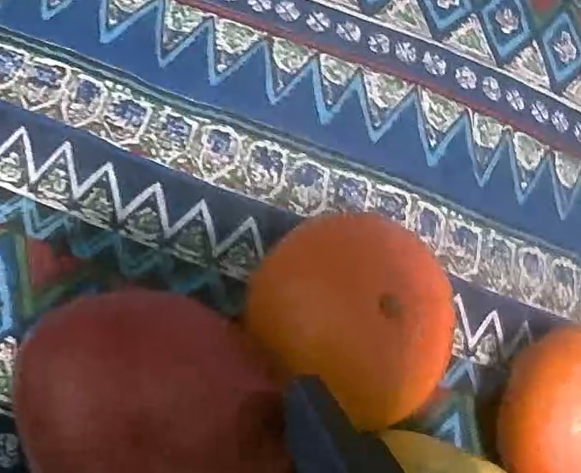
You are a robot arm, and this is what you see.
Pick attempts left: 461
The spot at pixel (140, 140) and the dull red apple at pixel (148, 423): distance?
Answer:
11.0 cm
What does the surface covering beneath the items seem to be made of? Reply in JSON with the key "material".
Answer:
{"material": "fabric"}
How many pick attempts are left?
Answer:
There are 461 pick attempts left.
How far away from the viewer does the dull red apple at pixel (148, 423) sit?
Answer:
10.8 cm
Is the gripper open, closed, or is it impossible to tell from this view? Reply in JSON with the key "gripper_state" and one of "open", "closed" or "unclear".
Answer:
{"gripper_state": "unclear"}
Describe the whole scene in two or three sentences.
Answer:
Several pieces of fruit rest on a blue patterned cloth with zigzags and decorative bands. There is a large dull red fruit at the left, an orange in the middle, another orange cut off at the right edge, and part of something yellow at the bottom. A dark, angular object pokes in between them from the bottom edge.
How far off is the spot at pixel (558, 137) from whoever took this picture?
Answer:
23.2 cm
